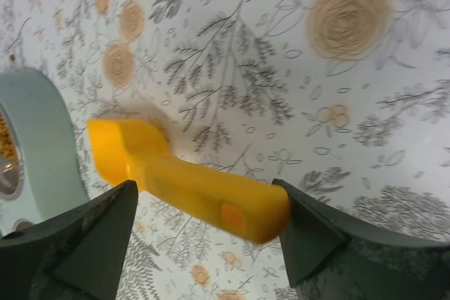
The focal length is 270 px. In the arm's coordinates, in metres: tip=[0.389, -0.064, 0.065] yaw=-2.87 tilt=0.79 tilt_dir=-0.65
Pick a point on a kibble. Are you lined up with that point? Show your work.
Kibble: pixel (3, 140)
Spot straight below the gripper: (247, 158)
Offset right in the picture ≈ -0.317 m
Offset up in the picture ≈ -0.016 m (as if seen from straight overhead; perspective puts the point's pixel above the landing spot)
Picture right, in the arm's axes = (cos(yaw), sin(yaw)) = (cos(-2.87), sin(-2.87)) = (-0.963, -0.268)
Picture up, in the arm's axes = (-sin(yaw), cos(yaw)) = (0.268, -0.963)
Move = offset right × picture right + offset up × picture up = -0.317 × (-0.963, -0.268) + (-0.016) × (0.268, -0.963) = (0.301, 0.100) m
Target = tip + move = (0.389, -0.064) + (0.301, 0.100) = (0.690, 0.036) m
Distance to move = √(0.301² + 0.100²) = 0.317 m
Lined up (within 0.02 m)? 0.317 ≥ 0.02, so no
